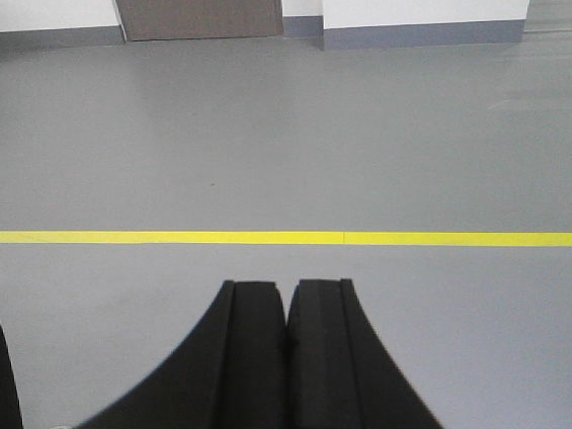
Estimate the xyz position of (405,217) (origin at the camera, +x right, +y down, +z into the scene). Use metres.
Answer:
(0.348, 0.007, 1.460)

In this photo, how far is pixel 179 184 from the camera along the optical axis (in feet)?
5.60

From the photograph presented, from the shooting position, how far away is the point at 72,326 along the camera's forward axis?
1261mm

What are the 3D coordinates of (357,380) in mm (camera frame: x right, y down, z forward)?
(14, 32, 99)

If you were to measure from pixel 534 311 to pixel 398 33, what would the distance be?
5.576 ft

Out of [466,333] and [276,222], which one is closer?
[466,333]

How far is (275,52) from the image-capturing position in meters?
2.58

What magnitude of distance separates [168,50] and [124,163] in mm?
1179

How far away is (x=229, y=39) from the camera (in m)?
2.79

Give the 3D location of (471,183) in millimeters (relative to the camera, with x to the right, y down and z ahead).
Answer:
(576, -97, 1554)

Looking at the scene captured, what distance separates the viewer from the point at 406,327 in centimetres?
115.9

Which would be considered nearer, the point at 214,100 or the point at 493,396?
the point at 493,396

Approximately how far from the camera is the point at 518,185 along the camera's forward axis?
1528 mm

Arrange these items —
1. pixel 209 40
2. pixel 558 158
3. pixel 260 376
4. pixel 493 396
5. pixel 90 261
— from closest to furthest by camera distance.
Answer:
pixel 260 376 < pixel 493 396 < pixel 90 261 < pixel 558 158 < pixel 209 40

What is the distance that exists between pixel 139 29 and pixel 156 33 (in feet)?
0.33

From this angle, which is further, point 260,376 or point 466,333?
point 466,333

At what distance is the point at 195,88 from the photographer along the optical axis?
91.60 inches

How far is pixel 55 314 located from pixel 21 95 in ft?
5.18

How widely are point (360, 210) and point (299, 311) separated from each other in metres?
1.40

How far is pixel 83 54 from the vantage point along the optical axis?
2.84 m

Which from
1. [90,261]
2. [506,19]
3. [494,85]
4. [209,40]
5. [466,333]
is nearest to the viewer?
[466,333]

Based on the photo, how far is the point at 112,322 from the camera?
1.25 meters

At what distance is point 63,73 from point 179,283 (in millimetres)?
1829
